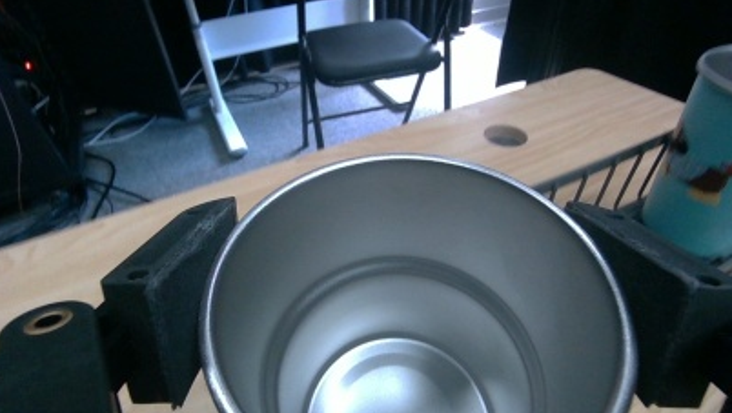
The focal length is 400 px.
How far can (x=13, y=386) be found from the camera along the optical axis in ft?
0.162

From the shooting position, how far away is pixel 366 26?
1264 millimetres

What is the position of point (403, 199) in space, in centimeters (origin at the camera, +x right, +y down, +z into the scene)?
(0.9, -0.2, 9.6)

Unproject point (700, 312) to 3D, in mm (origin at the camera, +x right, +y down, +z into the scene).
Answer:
(54, 17, 64)

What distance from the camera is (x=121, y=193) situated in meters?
1.376

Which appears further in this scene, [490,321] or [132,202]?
[132,202]

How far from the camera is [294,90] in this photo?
76.08 inches

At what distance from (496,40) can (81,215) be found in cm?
224.5

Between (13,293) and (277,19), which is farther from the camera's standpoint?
(277,19)

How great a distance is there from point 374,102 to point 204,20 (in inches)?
29.91

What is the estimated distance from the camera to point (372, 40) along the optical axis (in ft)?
3.811

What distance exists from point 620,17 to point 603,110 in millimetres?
1120

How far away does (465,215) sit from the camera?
95 mm

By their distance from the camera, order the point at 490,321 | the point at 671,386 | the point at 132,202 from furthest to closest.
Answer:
the point at 132,202
the point at 490,321
the point at 671,386

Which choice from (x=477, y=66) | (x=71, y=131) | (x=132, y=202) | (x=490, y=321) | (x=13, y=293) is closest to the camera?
(x=490, y=321)

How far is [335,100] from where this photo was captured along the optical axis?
178.4 cm

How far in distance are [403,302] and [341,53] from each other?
1091mm

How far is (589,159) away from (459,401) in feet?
1.316

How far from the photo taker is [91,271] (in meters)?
0.325

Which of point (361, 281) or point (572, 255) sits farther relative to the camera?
point (361, 281)

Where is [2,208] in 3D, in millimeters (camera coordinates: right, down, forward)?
(-1027, 5, 1086)

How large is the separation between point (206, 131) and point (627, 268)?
1.787 metres

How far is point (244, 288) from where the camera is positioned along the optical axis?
81 mm
